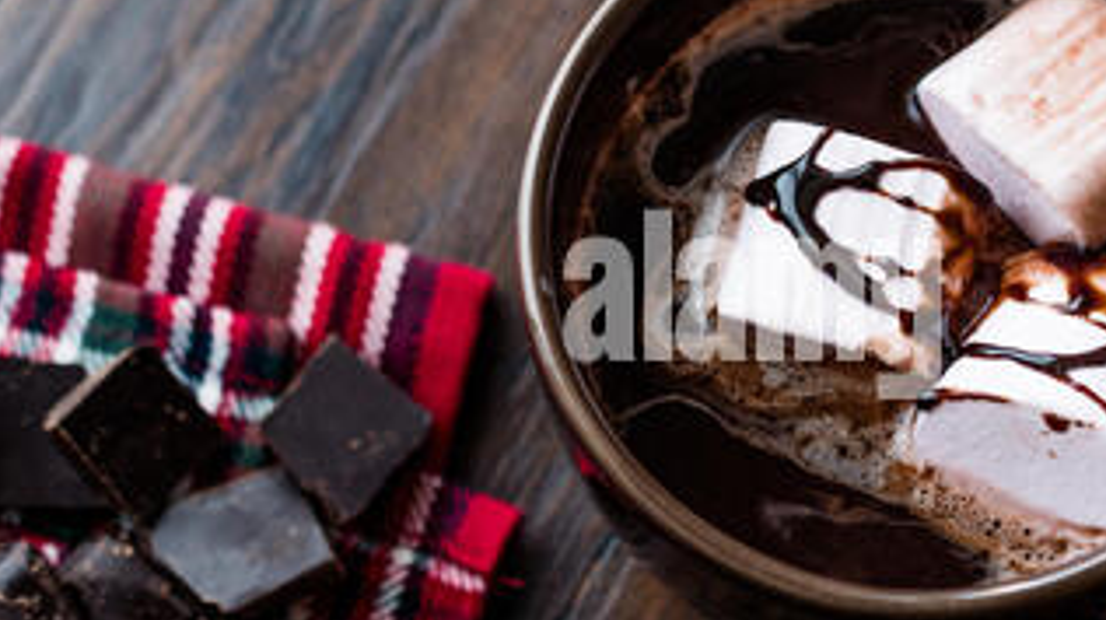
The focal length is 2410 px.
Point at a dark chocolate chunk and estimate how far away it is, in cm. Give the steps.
Location: (246, 544)
Edges: (152, 541), (334, 555)
Size in pixels = sqrt((334 - 152)**2 + (555 - 541)**2) = 183 px
Actual size ~ 2.5 cm
Depth = focal length * actual size / size in pixels = 2410 * 2.5 / 183 = 32.9 cm
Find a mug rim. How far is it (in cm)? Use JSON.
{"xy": [736, 548], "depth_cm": 26.0}
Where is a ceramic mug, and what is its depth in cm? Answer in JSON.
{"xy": [1079, 597], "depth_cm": 25.8}
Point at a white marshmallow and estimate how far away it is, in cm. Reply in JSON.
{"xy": [1072, 113], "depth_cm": 28.2}
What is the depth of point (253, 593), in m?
0.330
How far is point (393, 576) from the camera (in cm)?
33.8
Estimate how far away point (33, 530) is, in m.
0.340
